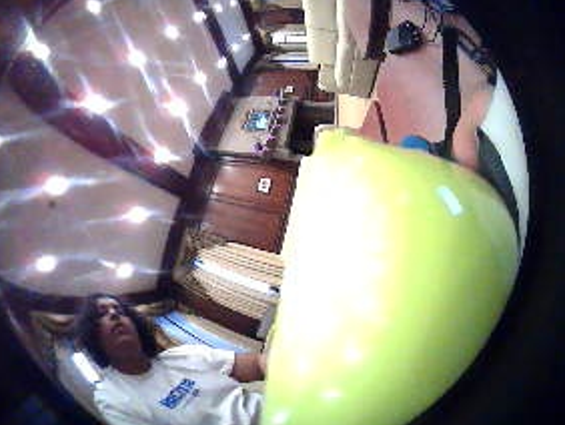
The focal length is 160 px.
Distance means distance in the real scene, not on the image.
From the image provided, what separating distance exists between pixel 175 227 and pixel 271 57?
7.291 meters

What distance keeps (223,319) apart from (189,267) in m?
1.624

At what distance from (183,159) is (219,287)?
11.833 ft

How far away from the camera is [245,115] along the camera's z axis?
163.13 inches

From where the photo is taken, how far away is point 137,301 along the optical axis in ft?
8.712

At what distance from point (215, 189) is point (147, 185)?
181.6 centimetres

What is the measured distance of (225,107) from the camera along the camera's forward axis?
4303 millimetres

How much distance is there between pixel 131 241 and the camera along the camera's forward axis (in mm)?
2636

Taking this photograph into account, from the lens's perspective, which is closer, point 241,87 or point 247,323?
point 247,323

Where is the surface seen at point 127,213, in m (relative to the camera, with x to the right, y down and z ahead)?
(-3.473, 0.138, 2.459)

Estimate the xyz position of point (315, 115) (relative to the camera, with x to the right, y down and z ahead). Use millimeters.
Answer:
(970, -2612, 3719)

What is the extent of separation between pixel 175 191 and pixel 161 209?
0.654 m

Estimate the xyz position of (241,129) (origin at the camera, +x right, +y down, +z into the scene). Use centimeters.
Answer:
(-117.9, -246.8, 408.4)

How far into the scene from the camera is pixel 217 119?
4.245 metres

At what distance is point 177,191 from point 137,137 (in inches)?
73.62

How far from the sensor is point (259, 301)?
3.267 m

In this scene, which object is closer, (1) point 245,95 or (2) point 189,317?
(2) point 189,317

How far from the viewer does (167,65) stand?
1968 mm

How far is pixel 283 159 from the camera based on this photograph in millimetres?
3722

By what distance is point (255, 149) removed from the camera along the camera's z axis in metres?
3.820
